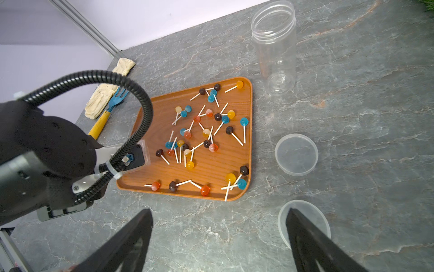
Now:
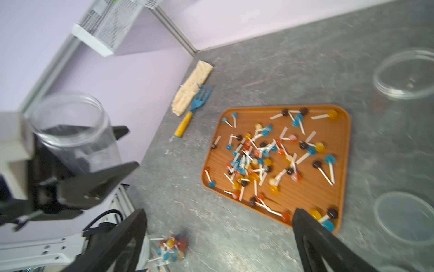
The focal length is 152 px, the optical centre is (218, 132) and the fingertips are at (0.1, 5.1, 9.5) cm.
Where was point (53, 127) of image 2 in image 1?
out of view
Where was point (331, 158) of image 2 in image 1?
[245, 120]
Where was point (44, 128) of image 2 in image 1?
out of view
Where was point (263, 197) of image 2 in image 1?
[183, 178]
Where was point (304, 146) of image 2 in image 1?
[219, 117]
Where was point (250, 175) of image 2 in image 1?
[170, 159]
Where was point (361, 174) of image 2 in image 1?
[264, 129]
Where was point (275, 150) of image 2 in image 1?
[194, 128]
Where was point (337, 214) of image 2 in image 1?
[248, 170]
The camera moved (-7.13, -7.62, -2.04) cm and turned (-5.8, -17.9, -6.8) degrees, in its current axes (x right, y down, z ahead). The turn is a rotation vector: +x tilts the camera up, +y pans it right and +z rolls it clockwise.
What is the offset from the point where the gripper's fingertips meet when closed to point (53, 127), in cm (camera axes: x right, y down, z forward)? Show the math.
Same point in image 1: out of view, so can't triangulate
Depth ≈ 13.5 cm
Right of the camera = (x - centre x) × depth / focal length = (53 - 218) × 13.5 / 152 = -14.7 cm
Down from the camera = (y - centre y) × depth / focal length = (127 - 132) × 13.5 / 152 = -0.4 cm
From the fingertips = (right, down, depth) - fingertips = (-14.7, -0.4, 13.5) - (0.1, 5.1, 9.5) = (-14.8, -5.5, 4.0) cm
If I closed now, would that point be between the fingertips? no
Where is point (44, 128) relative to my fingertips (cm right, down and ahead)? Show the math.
Same point in image 1: out of view, so can't triangulate
Depth ≈ 13.2 cm
Right of the camera = (x - centre x) × depth / focal length = (44 - 218) × 13.2 / 152 = -15.1 cm
Down from the camera = (y - centre y) × depth / focal length = (128 - 132) × 13.2 / 152 = -0.3 cm
From the fingertips = (right, down, depth) - fingertips = (-15.1, -0.3, 13.2) - (0.1, 5.1, 9.5) = (-15.2, -5.4, 3.7) cm
If I closed now, would that point be between the fingertips? no
